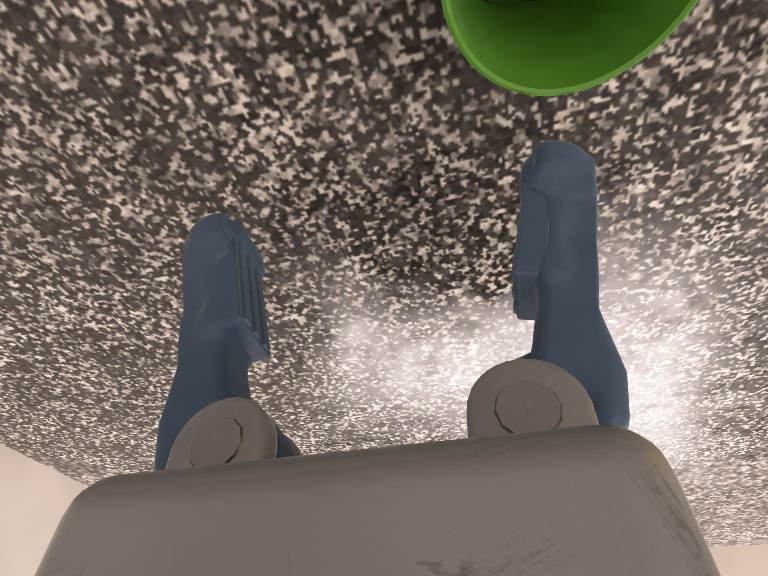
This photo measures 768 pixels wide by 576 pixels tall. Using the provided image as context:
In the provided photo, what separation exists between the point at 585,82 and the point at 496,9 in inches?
3.23

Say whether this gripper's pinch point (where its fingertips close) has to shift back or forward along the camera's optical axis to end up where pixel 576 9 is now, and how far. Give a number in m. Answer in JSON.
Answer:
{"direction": "forward", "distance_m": 0.070}

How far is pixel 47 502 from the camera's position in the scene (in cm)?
91.3

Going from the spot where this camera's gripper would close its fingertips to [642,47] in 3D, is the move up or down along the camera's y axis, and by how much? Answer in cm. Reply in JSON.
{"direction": "up", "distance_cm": 6.2}

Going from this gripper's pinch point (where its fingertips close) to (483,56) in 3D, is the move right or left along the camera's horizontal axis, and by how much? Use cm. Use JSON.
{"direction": "right", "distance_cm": 3.8}

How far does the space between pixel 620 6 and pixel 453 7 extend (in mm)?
68

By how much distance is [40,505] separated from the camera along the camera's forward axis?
0.898 metres

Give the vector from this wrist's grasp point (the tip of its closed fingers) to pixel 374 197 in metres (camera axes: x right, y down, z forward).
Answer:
(-0.006, -0.042, 0.189)

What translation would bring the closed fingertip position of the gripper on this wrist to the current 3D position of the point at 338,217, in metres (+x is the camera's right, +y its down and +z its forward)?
(-0.032, -0.030, 0.202)

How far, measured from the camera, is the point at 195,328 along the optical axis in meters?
0.096

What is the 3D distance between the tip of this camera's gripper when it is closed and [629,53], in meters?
0.113

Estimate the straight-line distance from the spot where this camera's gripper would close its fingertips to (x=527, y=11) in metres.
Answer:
0.158

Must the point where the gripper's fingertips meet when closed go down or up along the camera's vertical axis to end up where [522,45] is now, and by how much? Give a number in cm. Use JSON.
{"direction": "up", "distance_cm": 8.1}

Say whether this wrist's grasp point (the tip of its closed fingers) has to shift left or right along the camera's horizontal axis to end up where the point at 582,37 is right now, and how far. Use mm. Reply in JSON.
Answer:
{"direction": "right", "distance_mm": 81}

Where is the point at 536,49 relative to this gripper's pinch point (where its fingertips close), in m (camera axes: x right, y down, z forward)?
(0.064, -0.078, 0.063)

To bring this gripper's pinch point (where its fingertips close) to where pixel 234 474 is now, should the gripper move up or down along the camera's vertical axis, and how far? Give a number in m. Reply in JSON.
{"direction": "down", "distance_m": 0.043}

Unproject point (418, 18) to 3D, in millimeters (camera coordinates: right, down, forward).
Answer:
(18, -140, 230)

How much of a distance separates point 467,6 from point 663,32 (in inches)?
3.26

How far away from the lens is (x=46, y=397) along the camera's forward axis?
512mm

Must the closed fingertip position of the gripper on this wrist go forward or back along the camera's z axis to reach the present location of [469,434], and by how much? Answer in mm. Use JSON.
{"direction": "back", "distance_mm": 57}
